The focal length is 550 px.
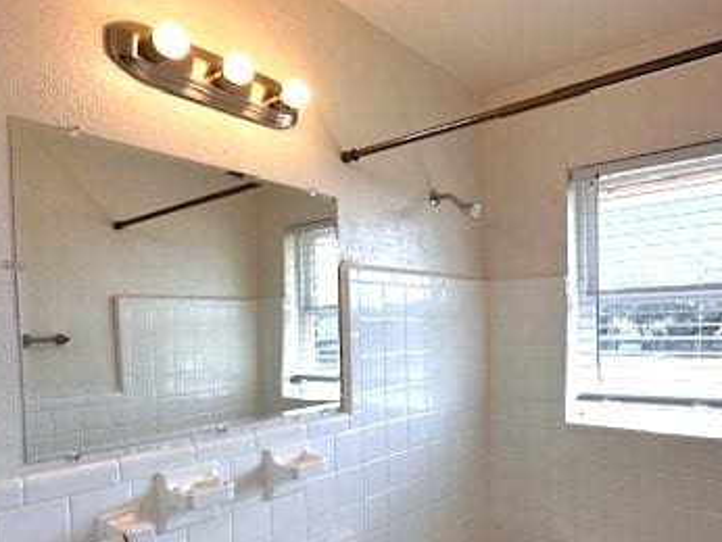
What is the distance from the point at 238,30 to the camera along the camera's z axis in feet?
4.89

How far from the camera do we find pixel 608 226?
1.98m

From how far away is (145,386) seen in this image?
4.02ft

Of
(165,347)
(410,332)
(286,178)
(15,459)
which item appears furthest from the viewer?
(410,332)

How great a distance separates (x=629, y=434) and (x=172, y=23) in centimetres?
178

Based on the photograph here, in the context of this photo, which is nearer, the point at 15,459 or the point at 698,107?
the point at 15,459

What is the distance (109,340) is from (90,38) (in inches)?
23.2

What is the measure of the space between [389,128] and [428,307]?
23.9 inches

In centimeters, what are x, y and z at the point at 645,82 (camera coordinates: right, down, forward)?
(98, -64, 187)

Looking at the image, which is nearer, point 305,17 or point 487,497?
point 305,17

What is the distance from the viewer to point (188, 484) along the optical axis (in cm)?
120

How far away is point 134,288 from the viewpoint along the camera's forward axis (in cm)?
125

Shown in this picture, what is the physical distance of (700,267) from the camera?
175 centimetres

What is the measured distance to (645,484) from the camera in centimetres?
173

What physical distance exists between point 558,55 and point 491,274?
82 centimetres

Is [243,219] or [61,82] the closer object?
[61,82]

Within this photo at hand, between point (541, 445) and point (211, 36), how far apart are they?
66.7 inches

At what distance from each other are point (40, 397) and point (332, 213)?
854 mm

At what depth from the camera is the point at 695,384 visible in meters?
1.74

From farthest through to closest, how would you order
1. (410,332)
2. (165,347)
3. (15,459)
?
(410,332)
(165,347)
(15,459)

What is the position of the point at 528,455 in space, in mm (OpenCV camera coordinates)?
(671, 736, 2039)

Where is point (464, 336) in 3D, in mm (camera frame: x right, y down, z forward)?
(411, 264, 2091)

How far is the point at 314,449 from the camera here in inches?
58.8
